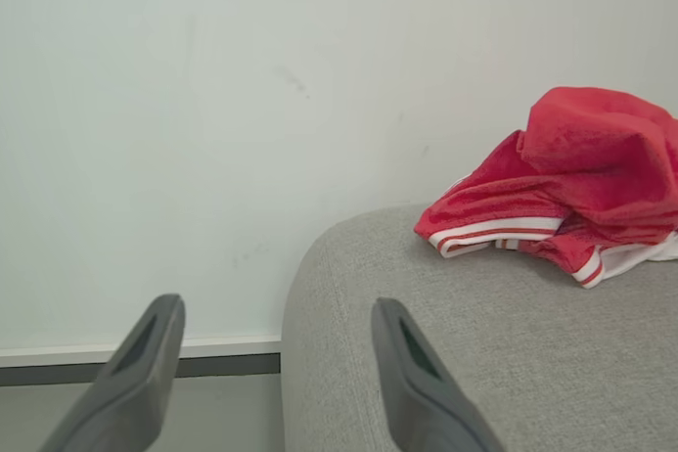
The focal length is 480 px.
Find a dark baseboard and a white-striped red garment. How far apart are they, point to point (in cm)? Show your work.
Dark baseboard: at (243, 365), depth ≈ 73.2 cm
White-striped red garment: at (604, 189), depth ≈ 27.7 cm
Difference in the image plane ≈ 31.2 cm
Depth difference = 73.2 − 27.7 = 45.5 cm
Distance = √(difference in the image plane² + depth difference²) = √(31.2² + 45.5²) = 55.2 cm
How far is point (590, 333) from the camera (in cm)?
26.1
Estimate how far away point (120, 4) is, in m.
0.48
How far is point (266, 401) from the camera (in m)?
0.71
